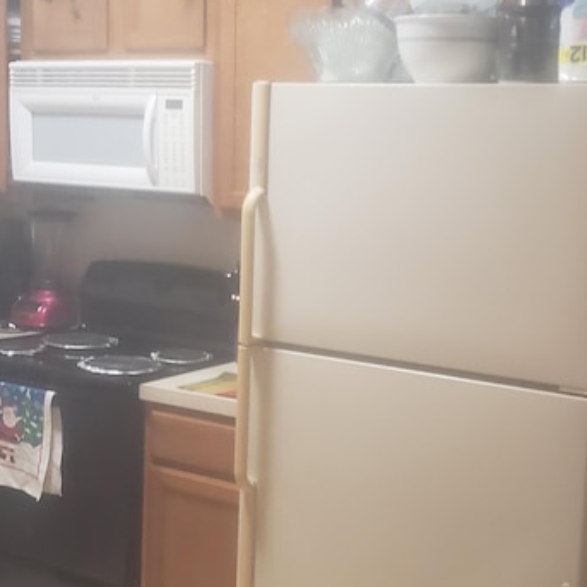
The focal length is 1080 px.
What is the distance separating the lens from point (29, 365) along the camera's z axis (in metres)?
2.96

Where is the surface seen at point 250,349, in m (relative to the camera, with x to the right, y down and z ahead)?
(-0.09, 0.12, 2.37)

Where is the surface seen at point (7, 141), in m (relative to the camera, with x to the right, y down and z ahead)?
(-0.91, -0.48, 3.46)

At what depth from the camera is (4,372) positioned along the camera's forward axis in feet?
9.89

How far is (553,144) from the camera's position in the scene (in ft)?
6.52

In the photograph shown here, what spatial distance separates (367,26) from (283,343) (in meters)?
0.70

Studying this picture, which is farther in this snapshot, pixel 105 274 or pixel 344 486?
pixel 105 274

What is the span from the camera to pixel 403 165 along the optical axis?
2.15m

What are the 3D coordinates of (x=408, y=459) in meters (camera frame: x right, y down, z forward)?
(0.23, 0.34, 2.20)

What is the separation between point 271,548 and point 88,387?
0.75 m

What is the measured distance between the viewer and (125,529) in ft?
9.35

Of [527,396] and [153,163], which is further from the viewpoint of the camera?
[153,163]

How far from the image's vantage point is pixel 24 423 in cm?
296

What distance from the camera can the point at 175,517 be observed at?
2.83m

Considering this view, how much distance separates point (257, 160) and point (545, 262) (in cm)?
67

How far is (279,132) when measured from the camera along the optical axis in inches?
90.5

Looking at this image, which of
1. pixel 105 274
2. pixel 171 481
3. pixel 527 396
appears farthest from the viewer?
pixel 105 274

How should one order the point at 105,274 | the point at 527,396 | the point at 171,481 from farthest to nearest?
1. the point at 105,274
2. the point at 171,481
3. the point at 527,396

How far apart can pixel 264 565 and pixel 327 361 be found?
0.50 metres

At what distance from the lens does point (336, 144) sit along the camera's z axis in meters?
2.23

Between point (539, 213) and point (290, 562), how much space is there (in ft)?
3.12

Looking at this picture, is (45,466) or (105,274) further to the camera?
(105,274)

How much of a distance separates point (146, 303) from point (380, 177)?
1.44 m
